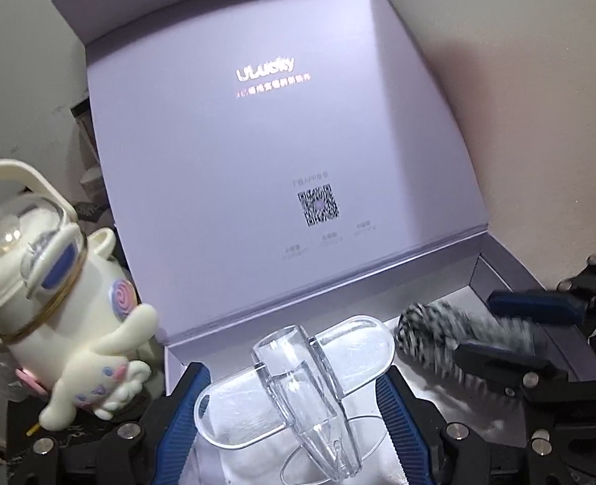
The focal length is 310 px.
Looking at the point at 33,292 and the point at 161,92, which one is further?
the point at 161,92

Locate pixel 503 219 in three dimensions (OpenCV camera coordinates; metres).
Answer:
(0.139, -0.020, 0.180)

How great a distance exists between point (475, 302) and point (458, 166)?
0.330ft

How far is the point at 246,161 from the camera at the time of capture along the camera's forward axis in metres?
0.166

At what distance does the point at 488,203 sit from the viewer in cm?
18.4

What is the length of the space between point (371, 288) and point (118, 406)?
0.163m

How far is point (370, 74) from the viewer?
174mm

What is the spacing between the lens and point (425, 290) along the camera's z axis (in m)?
0.200

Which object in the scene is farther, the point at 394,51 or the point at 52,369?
the point at 394,51

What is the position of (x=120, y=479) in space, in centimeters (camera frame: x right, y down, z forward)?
(-4.1, 5.2, 4.7)

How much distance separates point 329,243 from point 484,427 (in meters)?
0.147

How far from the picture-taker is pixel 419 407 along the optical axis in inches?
3.22

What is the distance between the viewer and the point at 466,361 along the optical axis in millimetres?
127

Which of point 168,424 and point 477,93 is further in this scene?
point 477,93

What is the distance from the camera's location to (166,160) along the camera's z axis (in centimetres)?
16.1

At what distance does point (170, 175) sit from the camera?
0.530 ft

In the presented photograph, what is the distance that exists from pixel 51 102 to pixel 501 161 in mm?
428

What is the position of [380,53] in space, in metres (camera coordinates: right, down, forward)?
(0.054, -0.127, 0.175)

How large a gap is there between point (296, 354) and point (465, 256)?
0.497 feet

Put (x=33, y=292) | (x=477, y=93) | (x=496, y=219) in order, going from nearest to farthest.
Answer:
(x=33, y=292) → (x=477, y=93) → (x=496, y=219)

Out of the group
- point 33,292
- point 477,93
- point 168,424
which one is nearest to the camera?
point 168,424

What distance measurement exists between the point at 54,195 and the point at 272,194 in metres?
0.131

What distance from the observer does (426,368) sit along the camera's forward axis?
0.576ft
